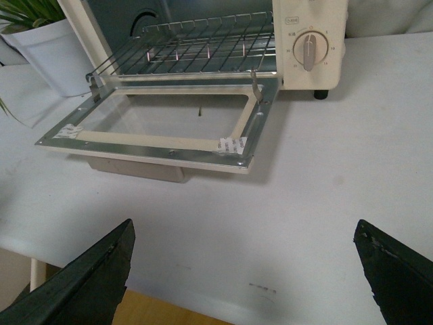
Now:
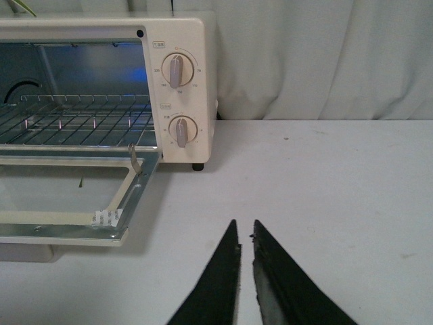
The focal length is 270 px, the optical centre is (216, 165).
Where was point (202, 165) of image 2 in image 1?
[326, 92]
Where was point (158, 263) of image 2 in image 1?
[282, 194]
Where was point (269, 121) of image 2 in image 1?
[416, 35]
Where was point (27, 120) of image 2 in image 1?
[149, 53]
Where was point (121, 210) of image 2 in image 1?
[245, 138]
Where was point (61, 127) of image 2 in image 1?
[178, 58]
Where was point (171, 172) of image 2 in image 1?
[290, 101]
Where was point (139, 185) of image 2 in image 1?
[261, 114]
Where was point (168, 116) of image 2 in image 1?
[293, 33]
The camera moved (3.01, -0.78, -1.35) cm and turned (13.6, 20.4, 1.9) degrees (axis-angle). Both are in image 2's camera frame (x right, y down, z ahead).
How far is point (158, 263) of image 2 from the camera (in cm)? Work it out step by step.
Match in image 1: (282, 194)
Lens distortion: small
Without the rotation = (282, 194) rotated by (-13.6, -20.4, -1.9) degrees = (187, 260)
Disparity in x = 187 - 158 = 29 px
Pixels from centre = 187 - 216 = -29 px
Depth = (focal length * move right - pixels from centre * move ahead) / disparity = (270 * 3.01 - (-29) * (-1.35)) / 29 = (812.7 - 39.15) / 29 = 773.55 / 29 = 26.7 cm
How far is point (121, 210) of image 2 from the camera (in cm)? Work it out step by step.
Match in image 1: (245, 138)
Lens distortion: small
Without the rotation = (245, 138) rotated by (-13.6, -20.4, -1.9) degrees = (147, 204)
Disparity in x = 147 - 121 = 26 px
Pixels from centre = 147 - 216 = -69 px
Depth = (focal length * move right - pixels from centre * move ahead) / disparity = (270 * 3.01 - (-69) * (-1.35)) / 26 = (812.7 - 93.15) / 26 = 719.55 / 26 = 27.7 cm
